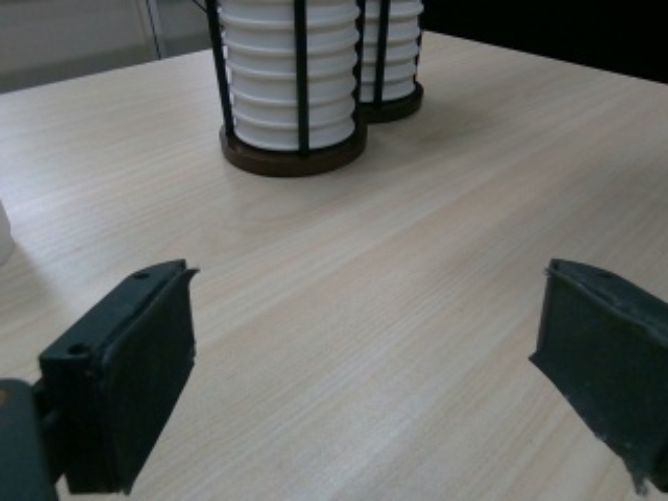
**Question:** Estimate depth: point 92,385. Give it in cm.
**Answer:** 6.1 centimetres.

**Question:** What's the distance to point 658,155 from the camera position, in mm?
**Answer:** 322 millimetres.

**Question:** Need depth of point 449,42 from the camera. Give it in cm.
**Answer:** 57.3 centimetres.

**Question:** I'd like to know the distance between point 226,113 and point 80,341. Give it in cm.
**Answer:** 26.7 centimetres.

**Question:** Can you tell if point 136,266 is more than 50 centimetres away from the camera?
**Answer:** No.

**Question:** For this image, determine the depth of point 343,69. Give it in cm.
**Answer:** 27.7 centimetres.

